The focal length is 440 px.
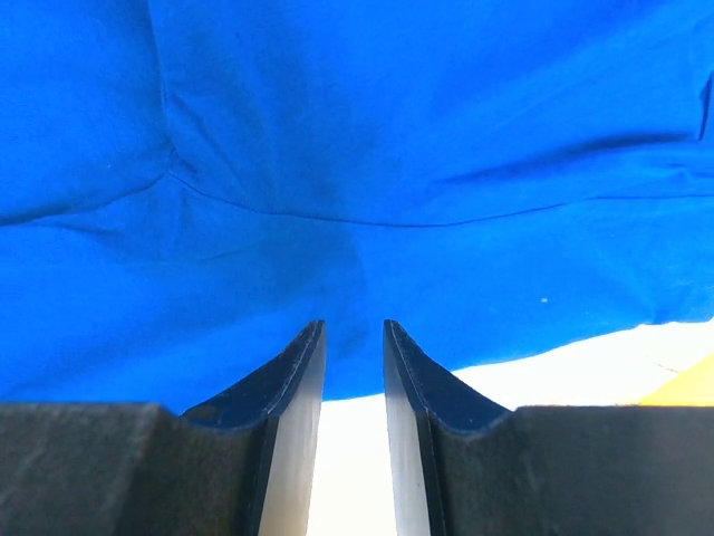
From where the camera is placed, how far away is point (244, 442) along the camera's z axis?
0.157 ft

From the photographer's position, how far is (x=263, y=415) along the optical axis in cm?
7.0

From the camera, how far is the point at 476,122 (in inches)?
5.63

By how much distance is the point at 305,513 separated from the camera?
0.099 m

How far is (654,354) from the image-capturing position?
0.849 feet

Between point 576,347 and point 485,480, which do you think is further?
point 576,347

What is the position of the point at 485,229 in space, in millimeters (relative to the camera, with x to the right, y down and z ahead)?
(50, -17, 170)

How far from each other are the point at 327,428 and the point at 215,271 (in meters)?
0.110

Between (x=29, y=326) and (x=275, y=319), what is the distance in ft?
0.272

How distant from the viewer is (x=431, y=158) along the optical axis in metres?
0.147

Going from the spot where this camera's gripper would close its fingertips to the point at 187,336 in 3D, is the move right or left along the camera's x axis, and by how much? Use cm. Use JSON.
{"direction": "left", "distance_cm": 6.2}

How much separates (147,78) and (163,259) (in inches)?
2.04

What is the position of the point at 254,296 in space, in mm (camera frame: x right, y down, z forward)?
(-38, 9, 161)

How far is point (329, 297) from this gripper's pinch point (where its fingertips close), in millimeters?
22

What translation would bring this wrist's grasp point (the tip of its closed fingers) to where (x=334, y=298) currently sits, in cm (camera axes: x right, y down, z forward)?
(-0.7, -0.9, 1.8)

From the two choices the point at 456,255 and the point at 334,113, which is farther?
the point at 456,255

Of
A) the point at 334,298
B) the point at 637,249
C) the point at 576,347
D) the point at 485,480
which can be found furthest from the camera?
the point at 576,347

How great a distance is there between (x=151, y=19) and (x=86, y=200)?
5.6cm

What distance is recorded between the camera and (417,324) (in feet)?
0.592

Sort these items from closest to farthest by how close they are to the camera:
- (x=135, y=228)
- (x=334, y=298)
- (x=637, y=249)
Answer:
(x=135, y=228)
(x=334, y=298)
(x=637, y=249)

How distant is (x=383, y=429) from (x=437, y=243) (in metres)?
0.117

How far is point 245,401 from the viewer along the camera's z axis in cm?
7.9

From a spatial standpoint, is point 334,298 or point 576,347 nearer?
point 334,298

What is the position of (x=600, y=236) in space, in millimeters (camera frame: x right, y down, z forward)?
(104, -16, 186)

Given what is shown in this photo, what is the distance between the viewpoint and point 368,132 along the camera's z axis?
0.139m

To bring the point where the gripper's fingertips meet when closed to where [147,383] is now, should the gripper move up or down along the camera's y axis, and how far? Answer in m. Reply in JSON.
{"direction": "down", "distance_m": 0.024}

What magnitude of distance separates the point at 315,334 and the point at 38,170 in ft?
0.306
